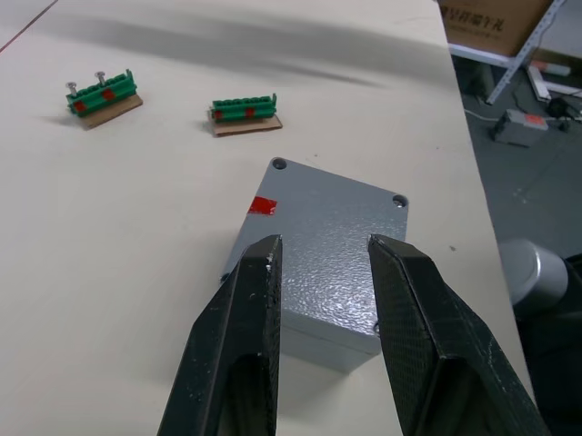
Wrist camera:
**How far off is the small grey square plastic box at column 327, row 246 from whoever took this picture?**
14.4 centimeters

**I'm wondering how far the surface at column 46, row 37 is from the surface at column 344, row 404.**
33.2 centimeters

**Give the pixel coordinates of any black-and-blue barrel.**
no black-and-blue barrel in view

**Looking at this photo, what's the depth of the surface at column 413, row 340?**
6.6 centimeters

